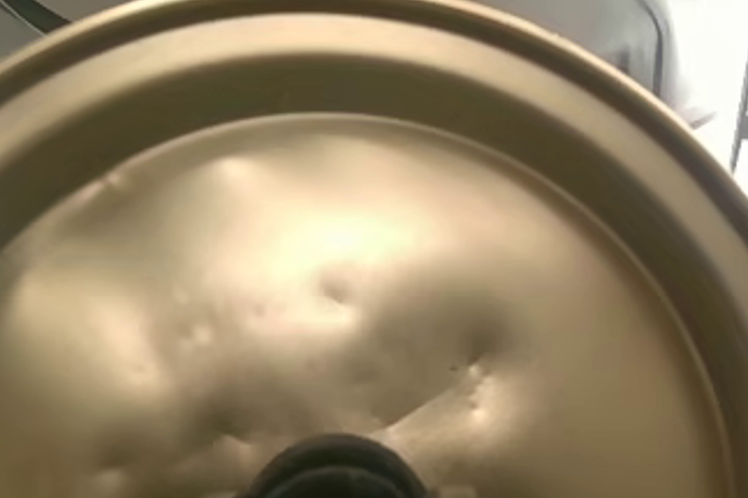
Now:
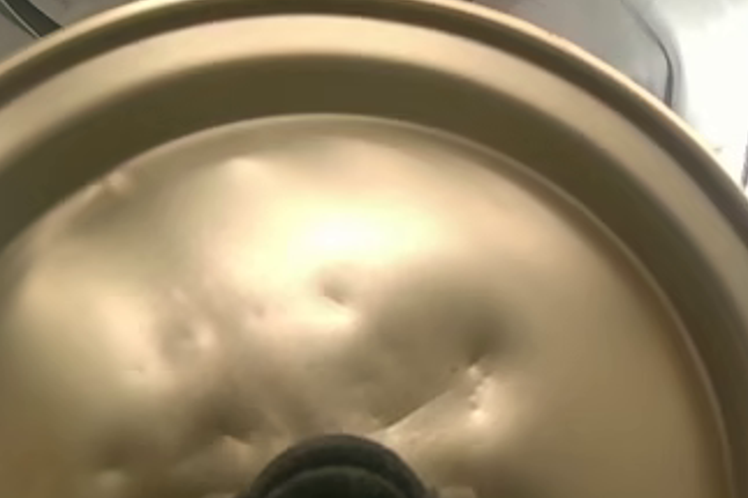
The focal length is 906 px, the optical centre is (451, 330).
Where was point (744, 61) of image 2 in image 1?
[734, 27]
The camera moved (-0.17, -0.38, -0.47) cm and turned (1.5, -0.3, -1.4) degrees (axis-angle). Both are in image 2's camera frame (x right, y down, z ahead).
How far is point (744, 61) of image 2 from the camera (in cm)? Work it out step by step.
Match in image 1: (734, 27)
Lens distortion: small
With the camera's turn undone = (734, 27) rotated by (-1.5, 0.3, 1.4) degrees = (744, 60)
Disparity in y = 60 - 61 = -1 px, too small to triangulate
Estimated depth: about 246.7 cm
